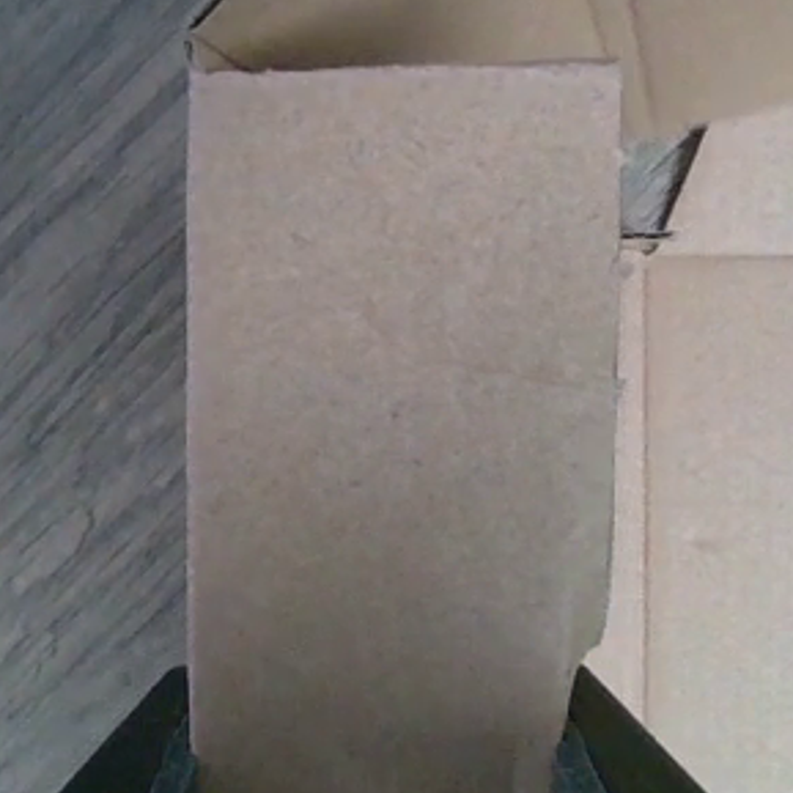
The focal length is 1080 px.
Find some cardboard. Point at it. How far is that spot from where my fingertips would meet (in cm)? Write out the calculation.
Where the fingertips would meet: at (377, 724), depth ≈ 9.5 cm
Cardboard: at (404, 281), depth ≈ 7.3 cm
Ahead = object depth - fingertip depth = 7.3 - 9.5 = -2.2 cm
Right of the fingertips ≈ 0.2 cm
Down from the fingertips ≈ -3.8 cm
Total distance = sqrt(ahead^2 + right^2 + down^2) = sqrt((-2.2)^2 + 0.2^2 + (-3.8)^2) = 4.4 cm
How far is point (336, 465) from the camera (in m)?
0.074
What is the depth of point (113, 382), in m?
0.210
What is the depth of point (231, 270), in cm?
7.3
